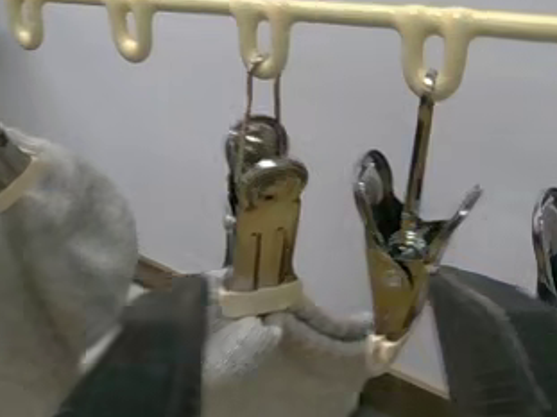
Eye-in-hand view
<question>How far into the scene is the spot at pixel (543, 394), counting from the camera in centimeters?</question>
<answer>about 7.0 centimetres</answer>
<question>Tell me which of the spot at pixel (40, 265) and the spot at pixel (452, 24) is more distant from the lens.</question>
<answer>the spot at pixel (40, 265)</answer>
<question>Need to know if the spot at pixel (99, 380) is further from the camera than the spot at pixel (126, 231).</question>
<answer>nope</answer>
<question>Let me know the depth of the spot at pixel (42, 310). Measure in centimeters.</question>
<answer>about 29.5 centimetres</answer>
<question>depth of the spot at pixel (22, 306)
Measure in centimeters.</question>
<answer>about 28.7 centimetres</answer>
